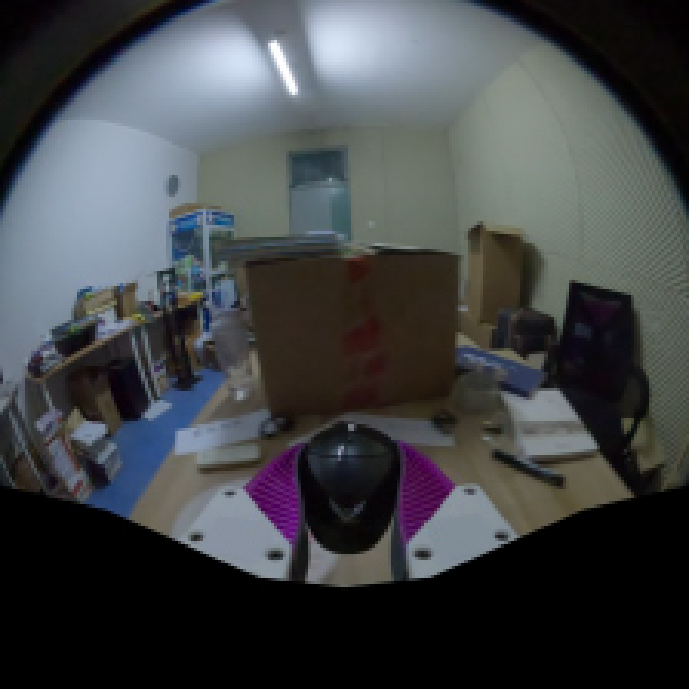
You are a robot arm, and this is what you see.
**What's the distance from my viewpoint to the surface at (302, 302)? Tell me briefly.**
The depth of the surface at (302, 302) is 47.3 centimetres.

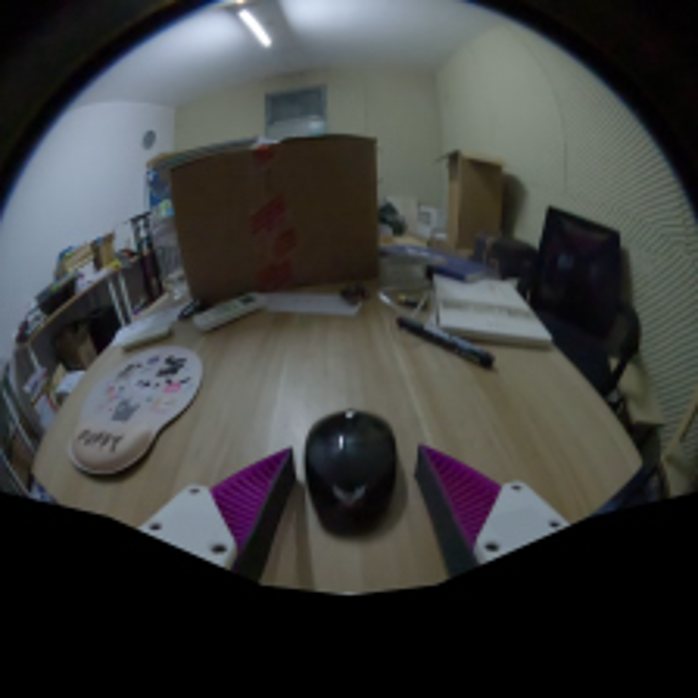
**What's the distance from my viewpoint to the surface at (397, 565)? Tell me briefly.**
The depth of the surface at (397, 565) is 12.5 centimetres.

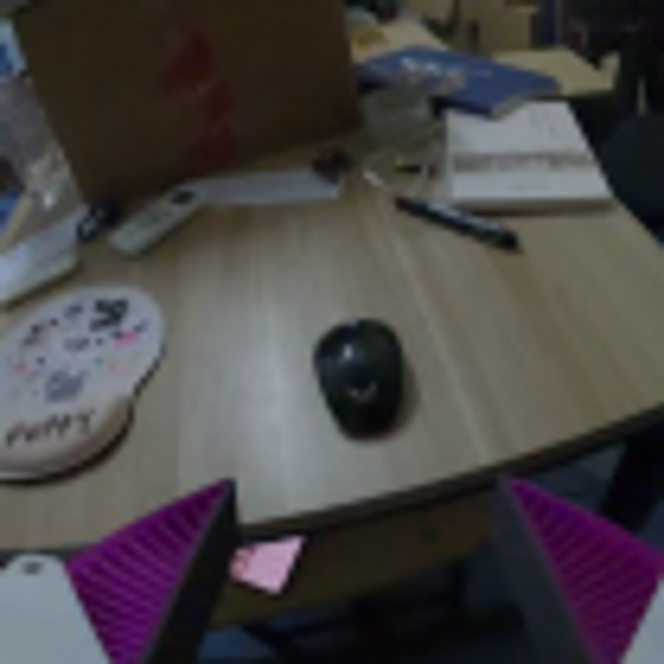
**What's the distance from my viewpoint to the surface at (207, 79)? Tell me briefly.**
The depth of the surface at (207, 79) is 65.0 centimetres.

